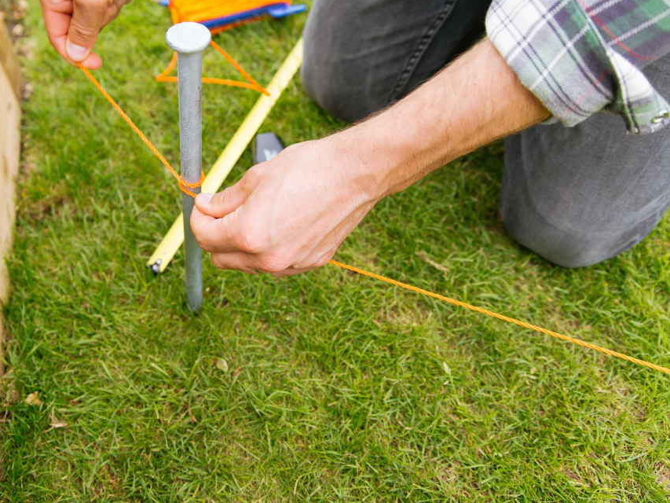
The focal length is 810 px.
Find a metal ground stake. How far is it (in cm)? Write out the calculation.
Pixel: (189, 137)
Opposite edges: (187, 21), (194, 309)
Apparent size = sqrt((194 - 187)^2 + (309 - 21)^2) = 288 px
True size: about 27.0 cm
Distance = focal length * true size / apparent size = 810 * 27.0 / 288 = 75.9 cm
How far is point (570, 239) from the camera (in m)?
1.052
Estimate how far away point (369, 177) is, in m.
0.772
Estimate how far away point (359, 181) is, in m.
0.772
